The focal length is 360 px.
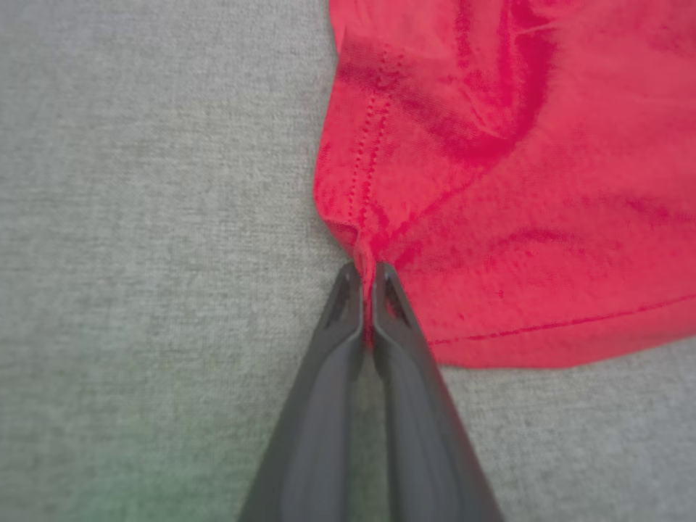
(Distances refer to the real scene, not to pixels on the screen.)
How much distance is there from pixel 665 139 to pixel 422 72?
3.50 inches

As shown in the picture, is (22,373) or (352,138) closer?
(22,373)

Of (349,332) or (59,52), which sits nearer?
(349,332)

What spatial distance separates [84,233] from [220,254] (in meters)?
0.035

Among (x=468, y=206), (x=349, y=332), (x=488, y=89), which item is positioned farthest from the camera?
(x=488, y=89)

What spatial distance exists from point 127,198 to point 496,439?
115 millimetres

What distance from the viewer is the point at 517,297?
3.75 inches

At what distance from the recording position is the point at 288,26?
5.24 inches

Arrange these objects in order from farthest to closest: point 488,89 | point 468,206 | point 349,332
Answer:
point 488,89 → point 468,206 → point 349,332

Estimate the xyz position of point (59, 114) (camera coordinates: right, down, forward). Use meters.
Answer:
(-0.088, -0.044, 0.109)

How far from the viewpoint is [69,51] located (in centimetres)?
12.0

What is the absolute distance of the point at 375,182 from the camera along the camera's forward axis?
0.106 m

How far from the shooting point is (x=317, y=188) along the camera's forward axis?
4.09 inches

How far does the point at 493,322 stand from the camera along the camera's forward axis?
0.304 ft

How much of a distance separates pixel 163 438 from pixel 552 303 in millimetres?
102

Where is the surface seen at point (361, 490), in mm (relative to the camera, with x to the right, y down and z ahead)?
(3, 51, 79)

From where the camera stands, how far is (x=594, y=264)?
9.9cm

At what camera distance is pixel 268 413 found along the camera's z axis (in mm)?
84

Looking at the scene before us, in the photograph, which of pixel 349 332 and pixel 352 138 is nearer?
pixel 349 332

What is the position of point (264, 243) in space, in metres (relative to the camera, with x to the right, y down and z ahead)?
(-0.022, -0.005, 0.098)

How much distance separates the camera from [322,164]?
107 millimetres

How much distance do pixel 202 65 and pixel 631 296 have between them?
156 millimetres
